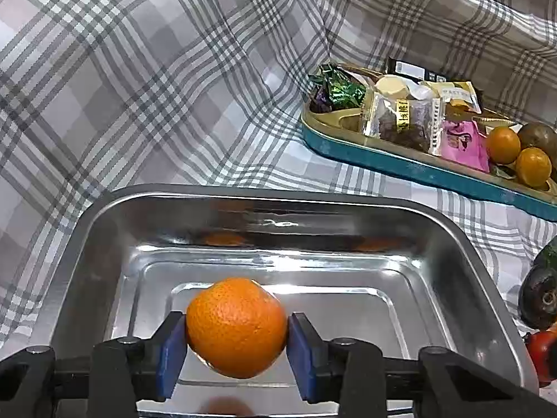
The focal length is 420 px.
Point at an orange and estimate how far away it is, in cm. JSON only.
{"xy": [234, 323], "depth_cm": 13.3}
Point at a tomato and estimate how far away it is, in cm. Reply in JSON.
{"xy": [540, 340], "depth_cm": 20.0}
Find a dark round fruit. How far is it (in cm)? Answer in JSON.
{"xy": [540, 303], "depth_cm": 22.9}
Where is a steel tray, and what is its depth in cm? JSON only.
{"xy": [389, 273], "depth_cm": 26.7}
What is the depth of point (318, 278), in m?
0.26
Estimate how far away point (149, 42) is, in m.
0.28
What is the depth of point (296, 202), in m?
0.27
